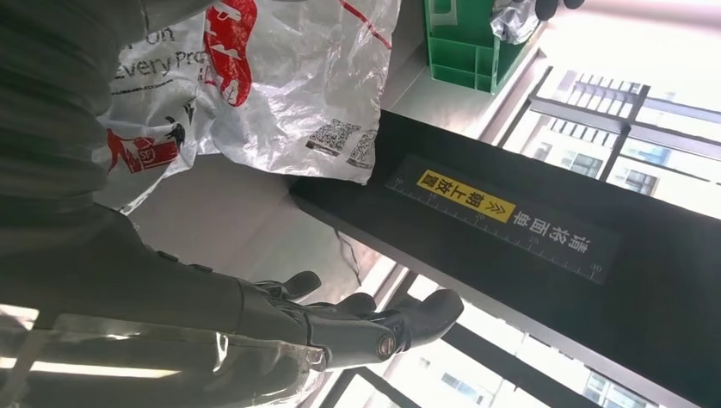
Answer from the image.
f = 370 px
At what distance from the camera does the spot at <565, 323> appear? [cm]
24.8
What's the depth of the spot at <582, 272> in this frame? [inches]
10.4
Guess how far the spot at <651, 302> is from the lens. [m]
0.244
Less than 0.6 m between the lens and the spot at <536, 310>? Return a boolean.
true
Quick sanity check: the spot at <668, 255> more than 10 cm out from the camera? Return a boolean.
true
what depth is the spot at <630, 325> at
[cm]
23.9
